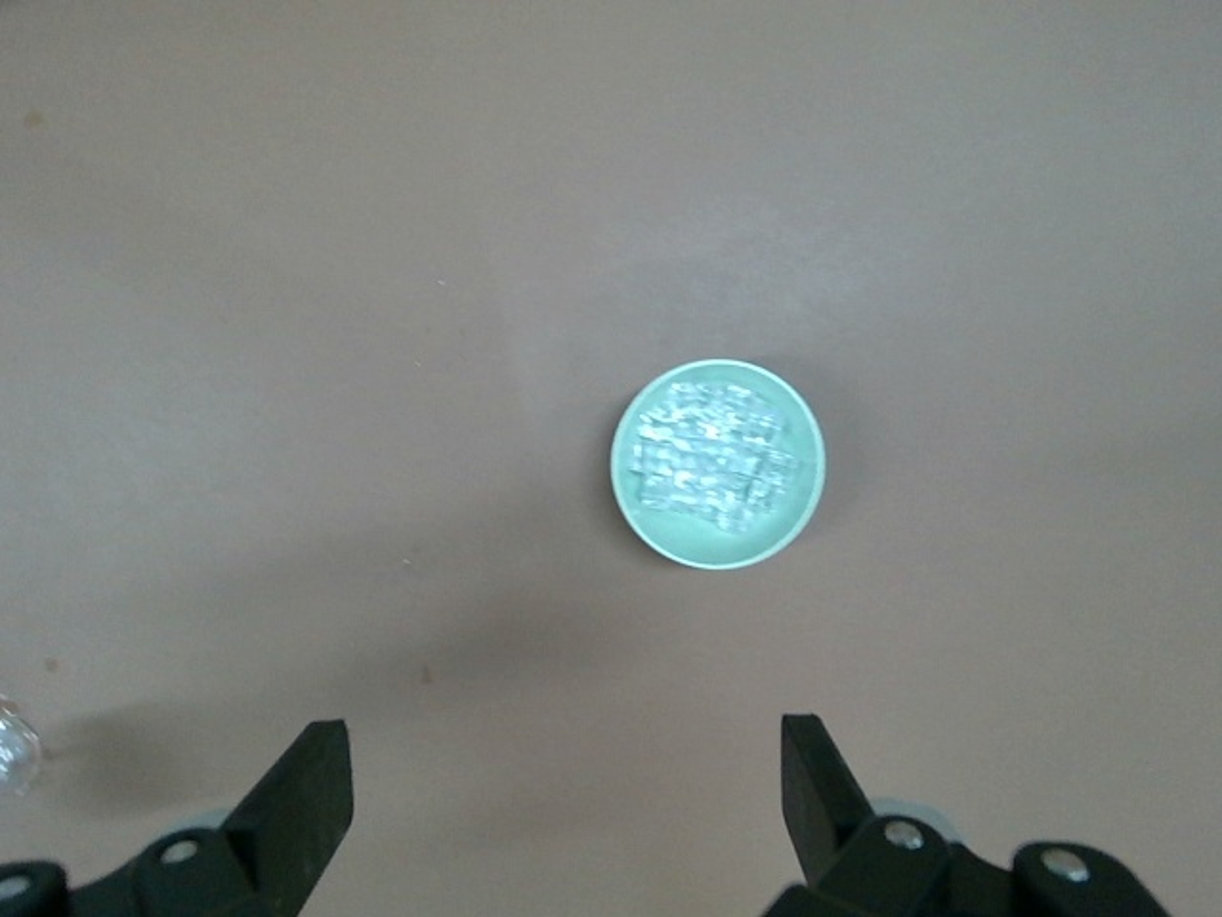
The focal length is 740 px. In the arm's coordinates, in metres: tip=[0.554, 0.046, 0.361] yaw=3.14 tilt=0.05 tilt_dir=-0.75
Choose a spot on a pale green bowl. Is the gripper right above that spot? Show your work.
Pale green bowl: at (638, 516)
Going straight down, the gripper lands at: (616, 504)
Gap right in the picture ≈ 0.016 m
Gap up in the picture ≈ -0.003 m
Picture right, in the arm's axes = (cos(yaw), sin(yaw)) = (cos(3.14), sin(3.14)) = (-1.000, 0.002)
Picture up, in the arm's axes = (-sin(yaw), cos(yaw)) = (-0.002, -1.000)
Move = gap right × picture right + gap up × picture up = 0.016 × (-1.000, 0.002) + (-0.003) × (-0.002, -1.000) = (-0.016, 0.003) m
Target = tip + move = (0.554, 0.046) + (-0.016, 0.003) = (0.538, 0.049) m
Distance to move = √((-0.016)² + 0.003²) = 0.016 m
Lined up (within 0.02 m)? 0.016 < 0.02, so yes
